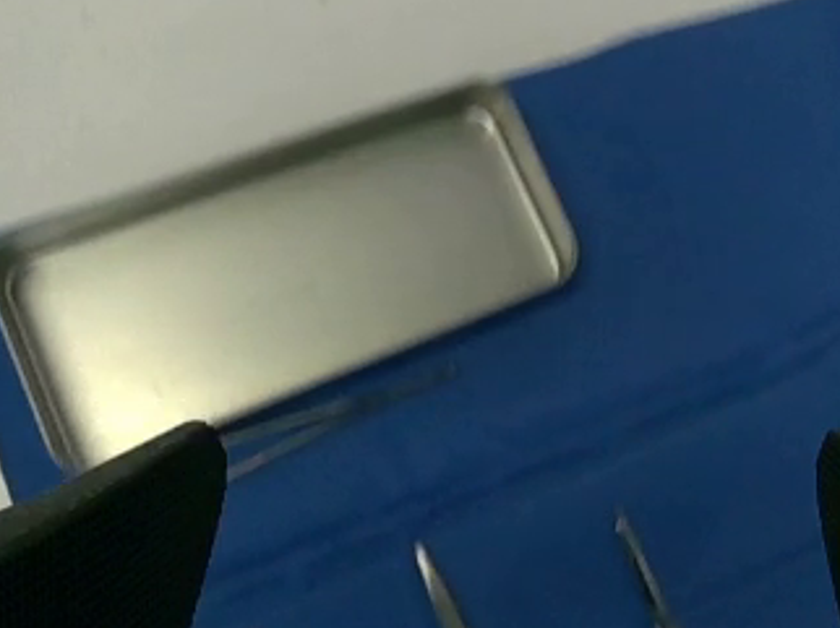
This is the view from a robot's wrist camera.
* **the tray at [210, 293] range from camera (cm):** 38.8
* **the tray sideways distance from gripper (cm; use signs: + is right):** -12.8
